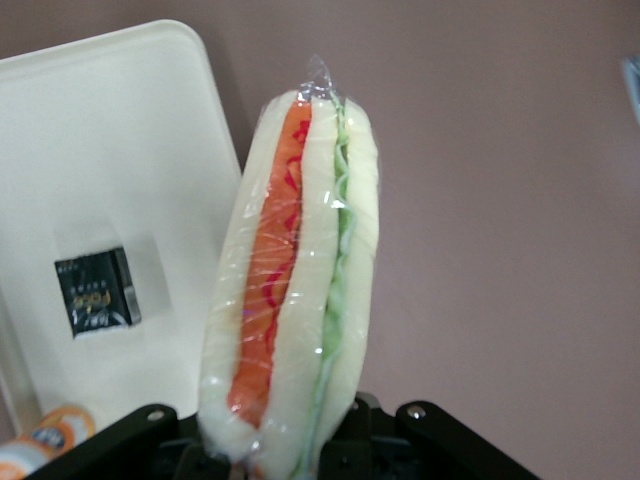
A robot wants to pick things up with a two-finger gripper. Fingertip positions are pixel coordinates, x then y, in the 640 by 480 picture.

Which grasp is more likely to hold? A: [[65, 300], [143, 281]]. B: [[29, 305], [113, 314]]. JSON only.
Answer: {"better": "A", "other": "finger_hits_object"}

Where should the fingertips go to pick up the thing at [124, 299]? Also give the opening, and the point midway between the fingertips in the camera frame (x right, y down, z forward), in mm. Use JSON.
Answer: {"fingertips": [[61, 317], [150, 280]], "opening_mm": 88, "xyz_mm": [-204, 54, 358]}

